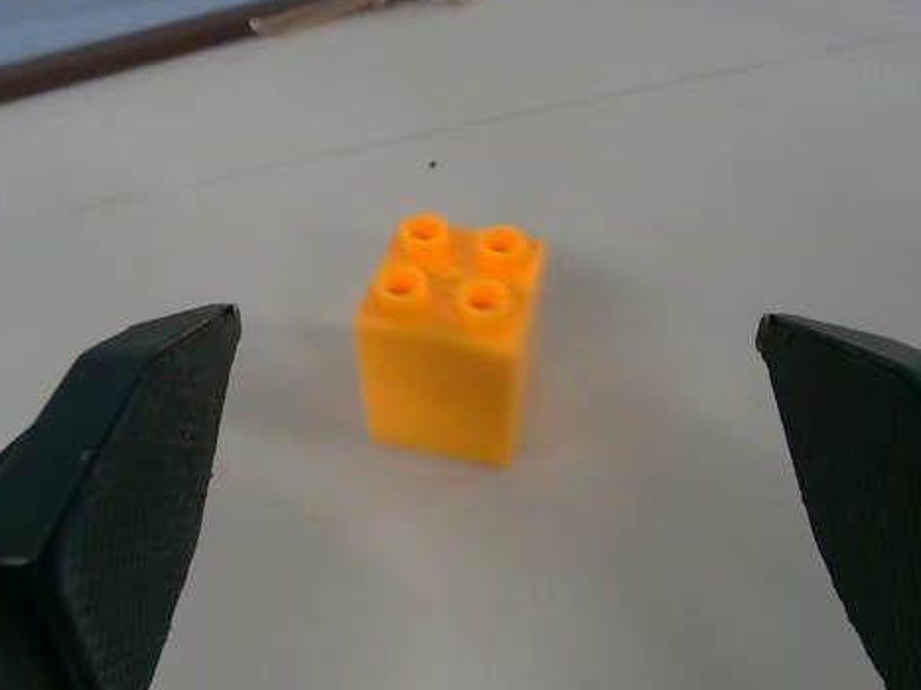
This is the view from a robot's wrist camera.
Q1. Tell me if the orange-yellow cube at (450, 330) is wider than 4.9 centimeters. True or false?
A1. False.

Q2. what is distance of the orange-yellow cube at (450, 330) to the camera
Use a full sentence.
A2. Measured from the camera, the orange-yellow cube at (450, 330) is 13.8 centimeters away.

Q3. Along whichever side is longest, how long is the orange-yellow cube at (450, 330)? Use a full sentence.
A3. From one end to the other, the orange-yellow cube at (450, 330) is roughly 4.4 centimeters.

